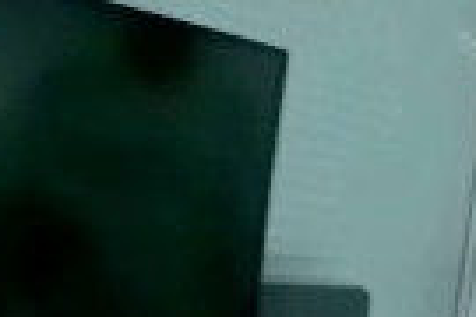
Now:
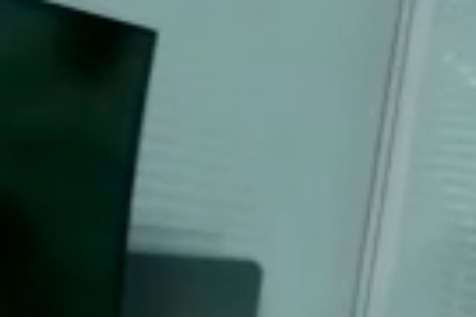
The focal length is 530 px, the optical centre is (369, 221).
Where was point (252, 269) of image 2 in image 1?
[360, 295]
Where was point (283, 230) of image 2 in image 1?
[371, 250]
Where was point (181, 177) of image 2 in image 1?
[272, 205]
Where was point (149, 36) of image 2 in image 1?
[272, 55]
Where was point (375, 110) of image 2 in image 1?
[453, 125]
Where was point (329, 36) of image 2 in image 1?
[407, 52]
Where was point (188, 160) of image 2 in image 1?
[278, 186]
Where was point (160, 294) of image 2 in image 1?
out of view
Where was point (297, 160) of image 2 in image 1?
[383, 180]
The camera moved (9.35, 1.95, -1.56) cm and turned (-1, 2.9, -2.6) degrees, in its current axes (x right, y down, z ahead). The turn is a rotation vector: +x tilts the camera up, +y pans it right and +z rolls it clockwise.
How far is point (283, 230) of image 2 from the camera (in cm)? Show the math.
Same point in image 1: (371, 250)
Lens distortion: small
Corrected for the turn = (371, 250) rotated by (1, -2.9, 2.6) degrees = (343, 240)
Parallax in x = 343 - 283 = 60 px
Pixels from centre = 343 - 369 = -26 px
Depth = (focal length × move right - pixels from centre × move ahead) / parallax = (530 × 9.35 - (-26) × (-1.56)) / 60 = (4955.5 - 40.56) / 60 = 4914.94 / 60 = 81.9 cm
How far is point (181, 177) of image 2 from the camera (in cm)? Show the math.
Same point in image 1: (272, 205)
Lens distortion: too large to triangulate
Depth by eye ≈ 68.7 cm
